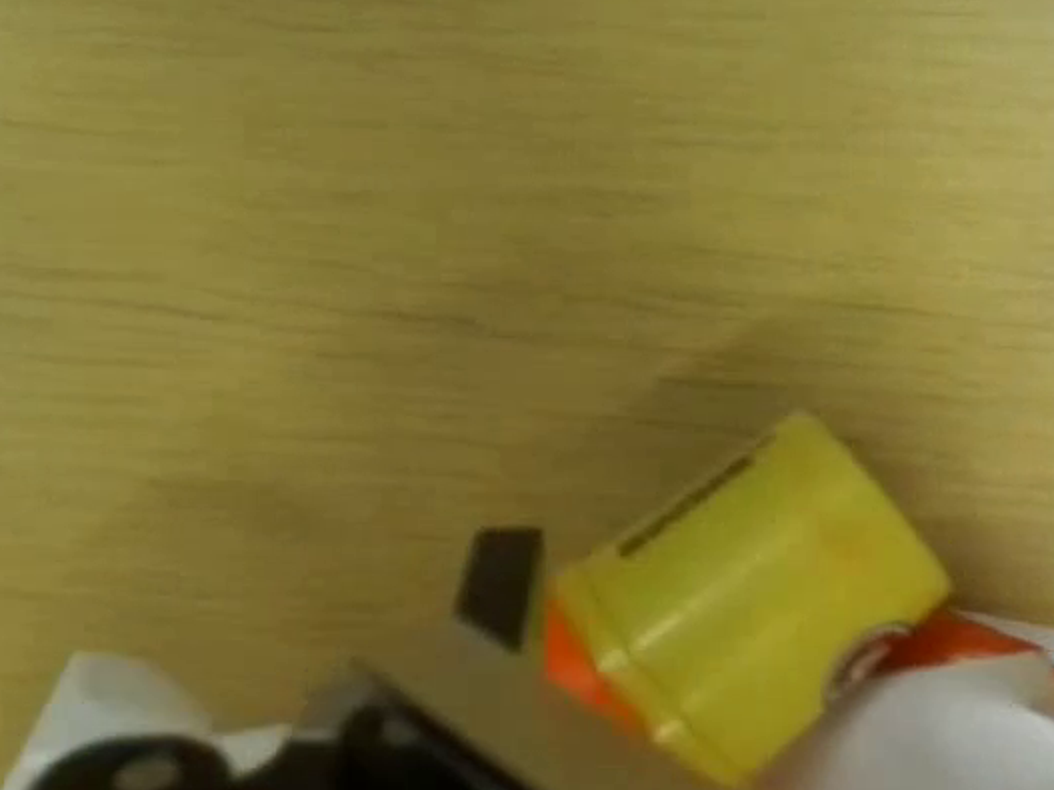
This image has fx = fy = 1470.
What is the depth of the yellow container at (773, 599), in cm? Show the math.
Actual size ~ 3.8 cm
Edges: (662, 515), (826, 711)
Size in the image = sqrt((826 - 662)**2 + (711 - 515)**2) = 256 px
Distance from the camera = focal length * actual size / size in the image = 1470 * 3.8 / 256 = 21.8 cm
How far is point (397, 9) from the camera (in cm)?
24.9
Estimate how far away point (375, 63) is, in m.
0.250
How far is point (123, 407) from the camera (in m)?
0.261
